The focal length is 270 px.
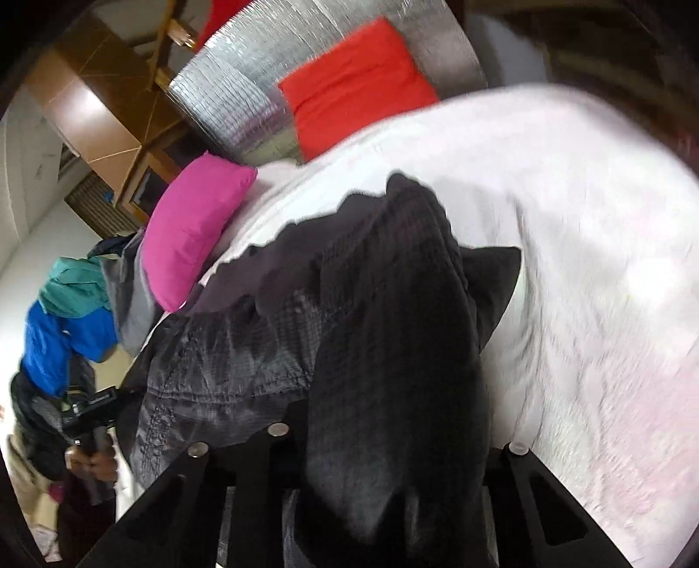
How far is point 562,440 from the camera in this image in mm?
94

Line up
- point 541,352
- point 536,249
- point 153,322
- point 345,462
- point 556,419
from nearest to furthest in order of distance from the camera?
1. point 345,462
2. point 556,419
3. point 541,352
4. point 536,249
5. point 153,322

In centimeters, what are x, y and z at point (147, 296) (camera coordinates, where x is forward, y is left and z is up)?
(58.6, 58.0, 3.1)

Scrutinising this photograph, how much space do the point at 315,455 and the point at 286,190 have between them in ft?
1.722

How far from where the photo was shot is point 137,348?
613 mm

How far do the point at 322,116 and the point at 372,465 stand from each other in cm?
74.9

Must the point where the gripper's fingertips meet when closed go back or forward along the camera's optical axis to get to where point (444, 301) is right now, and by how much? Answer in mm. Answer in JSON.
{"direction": "back", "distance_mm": 32}

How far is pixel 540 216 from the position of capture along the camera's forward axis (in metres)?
0.165

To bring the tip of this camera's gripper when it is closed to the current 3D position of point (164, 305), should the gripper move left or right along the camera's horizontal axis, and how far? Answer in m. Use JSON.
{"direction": "left", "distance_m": 0.433}

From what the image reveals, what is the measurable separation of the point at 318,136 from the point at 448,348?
2.256 ft

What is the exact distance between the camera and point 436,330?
0.090 m

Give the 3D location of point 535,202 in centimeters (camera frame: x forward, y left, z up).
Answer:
(17.3, -15.1, 8.7)

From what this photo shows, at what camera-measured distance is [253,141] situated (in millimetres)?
818

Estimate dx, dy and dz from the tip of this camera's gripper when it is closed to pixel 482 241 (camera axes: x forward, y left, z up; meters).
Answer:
(0.058, -0.098, 0.088)

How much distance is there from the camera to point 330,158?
485 mm

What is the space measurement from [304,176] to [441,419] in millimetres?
532

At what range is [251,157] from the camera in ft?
2.871

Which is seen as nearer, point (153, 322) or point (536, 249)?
point (536, 249)

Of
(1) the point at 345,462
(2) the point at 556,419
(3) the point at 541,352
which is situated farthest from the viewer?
(3) the point at 541,352

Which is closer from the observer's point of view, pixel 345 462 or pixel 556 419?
pixel 345 462

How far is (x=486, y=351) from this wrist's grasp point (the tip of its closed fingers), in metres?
0.084

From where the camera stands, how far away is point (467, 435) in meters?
0.065

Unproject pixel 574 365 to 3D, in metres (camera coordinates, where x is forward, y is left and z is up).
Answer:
(0.109, -0.123, -0.033)

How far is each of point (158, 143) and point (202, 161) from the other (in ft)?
1.431

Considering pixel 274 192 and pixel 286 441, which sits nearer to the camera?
pixel 286 441

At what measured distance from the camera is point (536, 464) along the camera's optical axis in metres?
0.058

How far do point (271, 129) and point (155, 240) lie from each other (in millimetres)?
578
